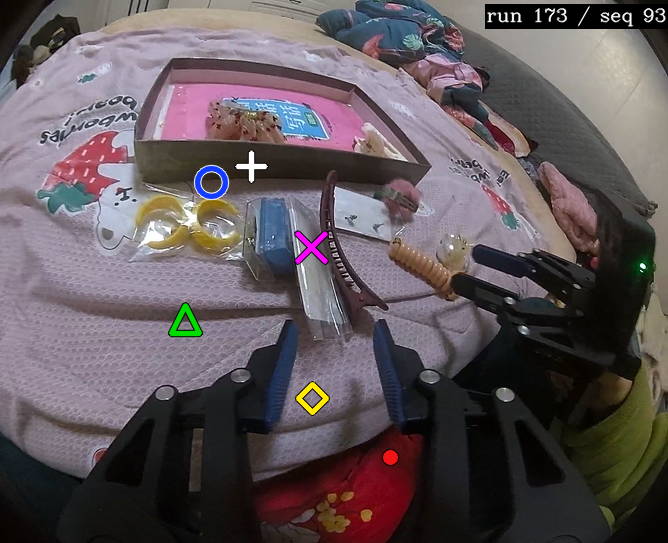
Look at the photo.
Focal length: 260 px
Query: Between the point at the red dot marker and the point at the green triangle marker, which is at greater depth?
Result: The point at the red dot marker.
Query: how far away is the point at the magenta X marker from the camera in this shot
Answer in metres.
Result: Approximately 0.151 metres.
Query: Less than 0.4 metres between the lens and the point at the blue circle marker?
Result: Yes.
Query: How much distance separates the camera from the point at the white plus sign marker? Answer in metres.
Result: Approximately 0.183 metres.
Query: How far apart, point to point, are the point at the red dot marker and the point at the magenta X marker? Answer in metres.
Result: Approximately 0.293 metres.
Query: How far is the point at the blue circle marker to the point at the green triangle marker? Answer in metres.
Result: Approximately 0.109 metres.
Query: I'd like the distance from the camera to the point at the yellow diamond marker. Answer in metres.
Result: Approximately 0.132 metres.
